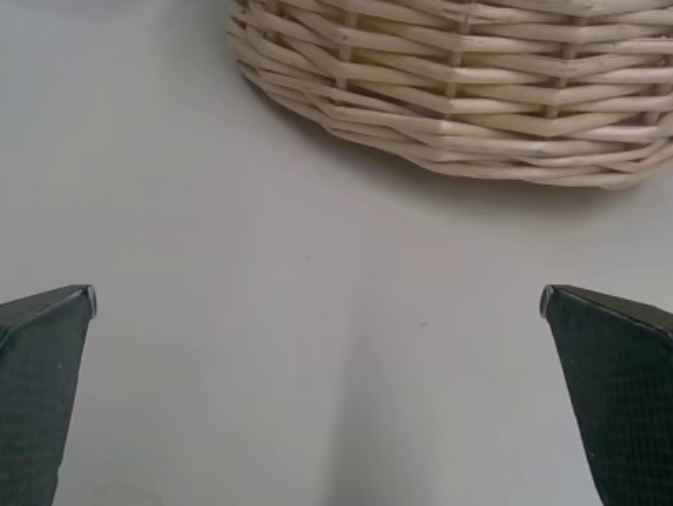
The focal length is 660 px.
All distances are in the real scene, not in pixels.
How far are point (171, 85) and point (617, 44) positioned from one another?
0.489 ft

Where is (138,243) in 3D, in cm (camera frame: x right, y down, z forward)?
(-5.5, -0.3, 17.9)

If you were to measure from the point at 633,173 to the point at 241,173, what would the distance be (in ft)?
0.423

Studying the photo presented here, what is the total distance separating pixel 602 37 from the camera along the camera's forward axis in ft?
0.616

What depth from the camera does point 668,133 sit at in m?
0.219

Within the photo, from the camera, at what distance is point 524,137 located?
0.208 meters

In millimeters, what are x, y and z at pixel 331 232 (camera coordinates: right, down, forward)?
(-2, -6, 197)

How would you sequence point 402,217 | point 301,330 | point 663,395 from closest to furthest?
point 663,395
point 301,330
point 402,217

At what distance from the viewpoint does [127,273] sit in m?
0.169

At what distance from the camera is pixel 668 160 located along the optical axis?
0.231 meters

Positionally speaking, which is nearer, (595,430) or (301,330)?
(595,430)

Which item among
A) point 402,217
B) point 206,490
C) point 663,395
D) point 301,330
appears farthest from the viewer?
point 402,217

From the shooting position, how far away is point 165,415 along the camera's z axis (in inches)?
5.56

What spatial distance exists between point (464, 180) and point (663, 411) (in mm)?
161

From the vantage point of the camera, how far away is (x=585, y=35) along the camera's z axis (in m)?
0.186

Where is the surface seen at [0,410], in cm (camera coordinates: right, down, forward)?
(-3.5, 1.6, 6.5)

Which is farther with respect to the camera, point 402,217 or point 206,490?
point 402,217

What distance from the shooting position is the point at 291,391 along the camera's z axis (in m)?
0.154

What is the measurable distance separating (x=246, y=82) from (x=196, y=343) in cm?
13.0

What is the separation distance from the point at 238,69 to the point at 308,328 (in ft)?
0.390

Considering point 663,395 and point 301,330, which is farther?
point 301,330

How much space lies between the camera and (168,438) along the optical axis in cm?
13.8

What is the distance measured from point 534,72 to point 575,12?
19mm
